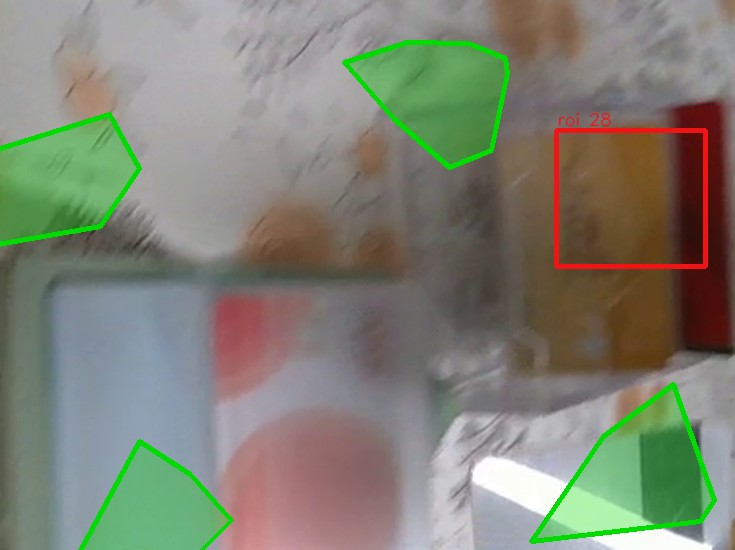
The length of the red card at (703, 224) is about 9 cm.
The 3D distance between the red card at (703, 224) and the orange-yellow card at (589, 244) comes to 4 cm.
